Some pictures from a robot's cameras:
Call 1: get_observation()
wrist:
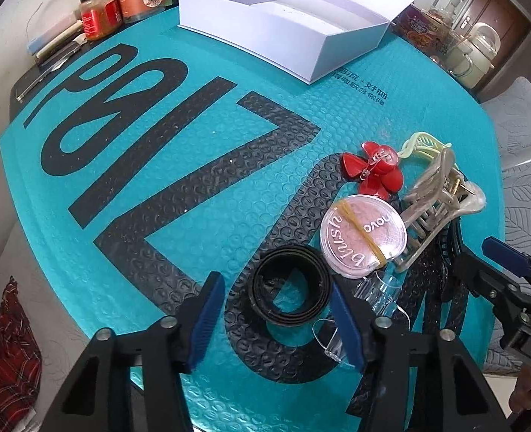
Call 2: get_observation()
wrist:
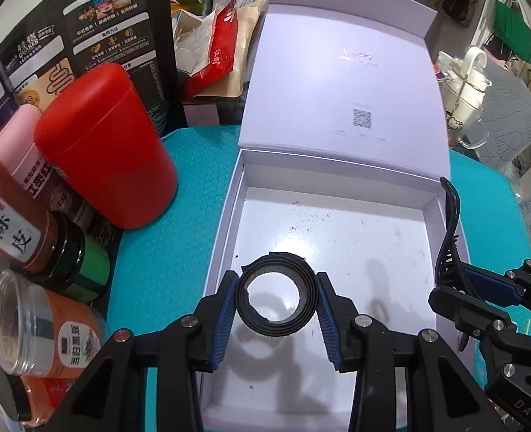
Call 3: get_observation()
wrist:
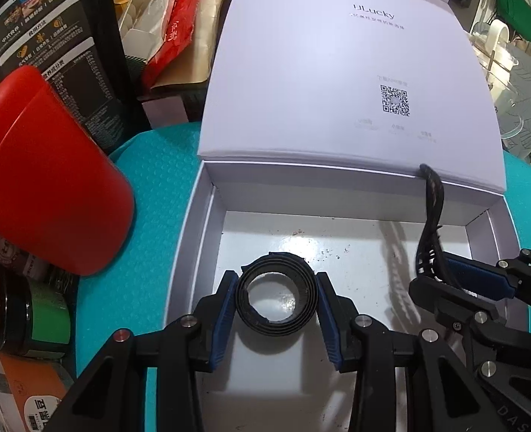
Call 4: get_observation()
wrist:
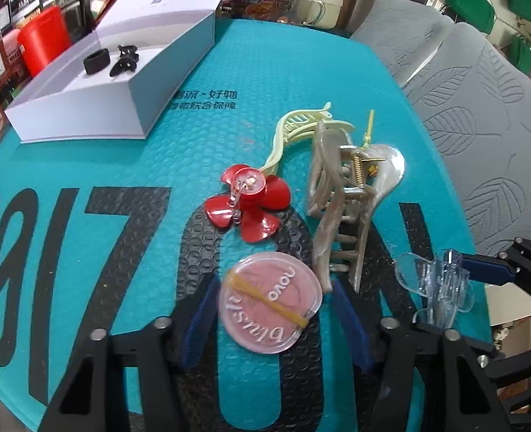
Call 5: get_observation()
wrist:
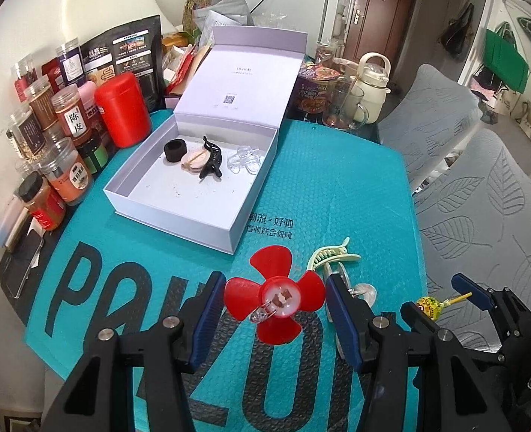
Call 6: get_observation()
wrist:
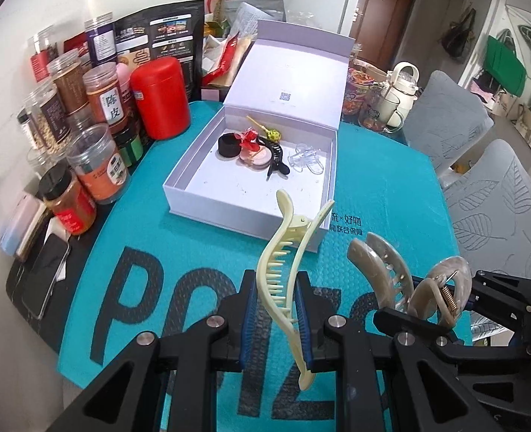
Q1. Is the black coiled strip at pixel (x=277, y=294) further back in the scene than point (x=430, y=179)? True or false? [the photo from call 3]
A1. true

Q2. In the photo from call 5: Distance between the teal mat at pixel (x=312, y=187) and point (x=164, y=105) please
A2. 43.2 cm

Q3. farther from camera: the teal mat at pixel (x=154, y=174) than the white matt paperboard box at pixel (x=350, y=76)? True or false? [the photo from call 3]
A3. true

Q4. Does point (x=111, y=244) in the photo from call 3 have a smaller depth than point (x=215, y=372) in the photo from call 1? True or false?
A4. false

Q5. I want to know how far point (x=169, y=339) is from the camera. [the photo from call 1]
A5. 6.7 cm

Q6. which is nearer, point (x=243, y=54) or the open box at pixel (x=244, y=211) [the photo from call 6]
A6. the open box at pixel (x=244, y=211)

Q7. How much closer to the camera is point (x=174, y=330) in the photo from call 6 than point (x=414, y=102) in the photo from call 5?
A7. 43.2 cm

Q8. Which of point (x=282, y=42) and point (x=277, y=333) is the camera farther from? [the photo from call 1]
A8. point (x=282, y=42)

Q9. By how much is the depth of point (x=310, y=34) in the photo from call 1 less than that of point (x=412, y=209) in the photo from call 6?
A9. 21.7 cm

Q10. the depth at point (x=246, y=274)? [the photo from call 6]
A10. 11.4 cm

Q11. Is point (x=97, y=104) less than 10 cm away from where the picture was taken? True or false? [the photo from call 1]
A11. false

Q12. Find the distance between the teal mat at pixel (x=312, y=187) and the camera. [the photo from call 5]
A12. 38.2 cm

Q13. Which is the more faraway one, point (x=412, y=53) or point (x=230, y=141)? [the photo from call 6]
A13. point (x=412, y=53)

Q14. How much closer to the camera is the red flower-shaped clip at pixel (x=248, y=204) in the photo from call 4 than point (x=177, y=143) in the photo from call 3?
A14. 6.4 cm

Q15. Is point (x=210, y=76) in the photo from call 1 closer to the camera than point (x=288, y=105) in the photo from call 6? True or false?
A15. true

